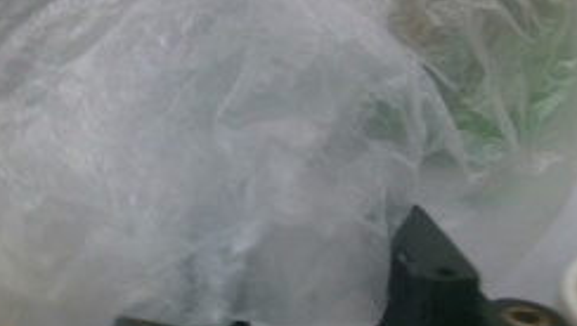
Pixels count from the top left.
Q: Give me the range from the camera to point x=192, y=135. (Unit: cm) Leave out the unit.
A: 8.1
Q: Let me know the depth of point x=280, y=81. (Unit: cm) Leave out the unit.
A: 8.6
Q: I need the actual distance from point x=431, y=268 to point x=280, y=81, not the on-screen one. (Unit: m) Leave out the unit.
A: 0.038
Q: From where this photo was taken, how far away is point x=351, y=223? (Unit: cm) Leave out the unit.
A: 8.2
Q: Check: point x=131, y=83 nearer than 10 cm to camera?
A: yes
